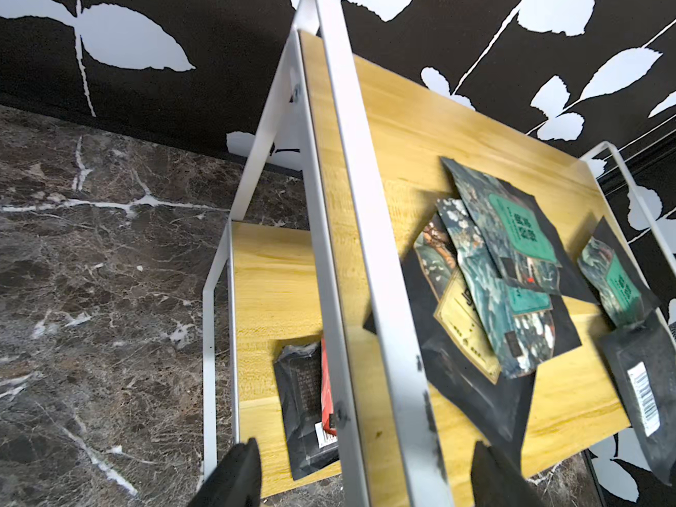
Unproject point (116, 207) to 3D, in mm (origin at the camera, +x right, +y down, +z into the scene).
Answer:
(-252, -48, 438)

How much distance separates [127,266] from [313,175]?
1.169 feet

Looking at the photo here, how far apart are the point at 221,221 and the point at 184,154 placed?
10.3 centimetres

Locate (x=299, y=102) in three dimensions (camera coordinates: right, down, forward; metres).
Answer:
(-0.016, -0.062, 0.158)

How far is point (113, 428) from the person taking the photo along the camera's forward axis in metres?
0.349

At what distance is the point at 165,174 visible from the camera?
482mm

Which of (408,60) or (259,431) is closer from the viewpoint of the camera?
(259,431)

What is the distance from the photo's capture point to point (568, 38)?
17.15 inches

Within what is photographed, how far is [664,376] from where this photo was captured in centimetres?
18.5

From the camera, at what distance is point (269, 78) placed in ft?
1.530

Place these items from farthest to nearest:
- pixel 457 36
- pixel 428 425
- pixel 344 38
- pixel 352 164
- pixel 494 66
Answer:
1. pixel 494 66
2. pixel 457 36
3. pixel 344 38
4. pixel 352 164
5. pixel 428 425

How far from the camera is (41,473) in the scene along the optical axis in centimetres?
31.7

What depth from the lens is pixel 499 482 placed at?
0.074 meters

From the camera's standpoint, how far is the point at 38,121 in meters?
0.441

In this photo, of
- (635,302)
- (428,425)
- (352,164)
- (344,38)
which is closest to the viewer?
(428,425)

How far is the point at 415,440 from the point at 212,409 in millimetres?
360

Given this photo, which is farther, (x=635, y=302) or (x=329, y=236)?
(x=635, y=302)

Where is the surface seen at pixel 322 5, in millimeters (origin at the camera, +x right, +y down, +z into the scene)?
(-5, -93, 144)

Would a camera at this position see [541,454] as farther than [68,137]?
No

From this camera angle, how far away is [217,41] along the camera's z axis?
42.1 centimetres

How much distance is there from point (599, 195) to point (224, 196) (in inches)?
17.65

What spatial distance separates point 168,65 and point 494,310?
46.3 centimetres

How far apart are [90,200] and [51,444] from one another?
0.236 m
